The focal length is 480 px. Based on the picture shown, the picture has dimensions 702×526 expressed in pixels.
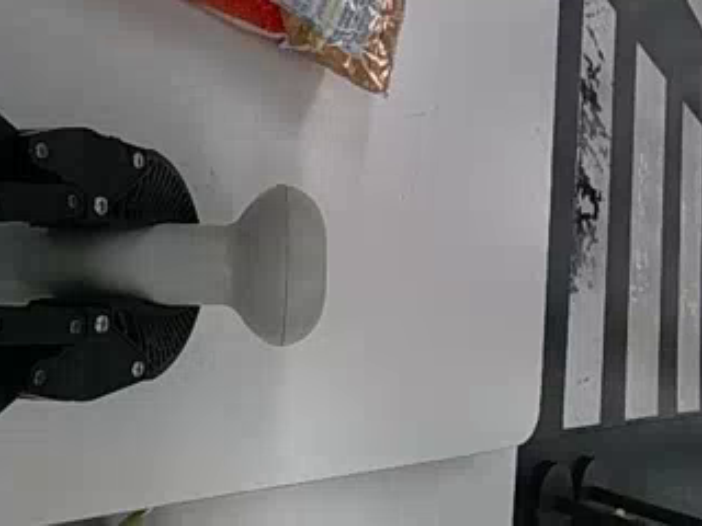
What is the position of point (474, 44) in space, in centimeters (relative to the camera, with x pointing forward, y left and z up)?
(42.8, -11.2, 19.7)

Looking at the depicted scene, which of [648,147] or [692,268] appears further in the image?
[692,268]

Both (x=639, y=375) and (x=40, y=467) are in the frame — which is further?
(x=639, y=375)

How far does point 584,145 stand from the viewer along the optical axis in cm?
234.8

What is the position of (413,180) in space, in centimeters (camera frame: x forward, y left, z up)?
(36.9, -4.8, 6.4)

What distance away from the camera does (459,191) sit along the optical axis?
16.04 inches

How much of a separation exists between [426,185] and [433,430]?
19.4cm

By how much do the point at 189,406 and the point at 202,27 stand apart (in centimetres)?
20.5

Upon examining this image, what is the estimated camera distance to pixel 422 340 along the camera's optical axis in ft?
1.216

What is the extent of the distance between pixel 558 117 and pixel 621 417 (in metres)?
1.648

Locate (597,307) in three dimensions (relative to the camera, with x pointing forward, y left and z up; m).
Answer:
(2.407, -1.243, -0.226)

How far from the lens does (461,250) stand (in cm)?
40.7

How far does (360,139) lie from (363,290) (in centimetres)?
10.6

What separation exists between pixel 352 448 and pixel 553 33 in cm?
49.0

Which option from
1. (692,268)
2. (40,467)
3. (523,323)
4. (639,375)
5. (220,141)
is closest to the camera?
(40,467)

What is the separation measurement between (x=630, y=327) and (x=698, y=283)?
4.753ft

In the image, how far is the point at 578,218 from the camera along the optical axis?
228.0cm

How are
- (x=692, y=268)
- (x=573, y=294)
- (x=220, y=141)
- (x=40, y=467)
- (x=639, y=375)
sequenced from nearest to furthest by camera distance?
(x=40, y=467), (x=220, y=141), (x=573, y=294), (x=639, y=375), (x=692, y=268)

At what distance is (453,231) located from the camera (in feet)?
1.312

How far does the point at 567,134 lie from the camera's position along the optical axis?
2.230 metres

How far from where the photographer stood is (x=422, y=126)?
1.239ft

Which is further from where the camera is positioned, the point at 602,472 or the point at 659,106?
the point at 659,106

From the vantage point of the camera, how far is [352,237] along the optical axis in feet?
1.067
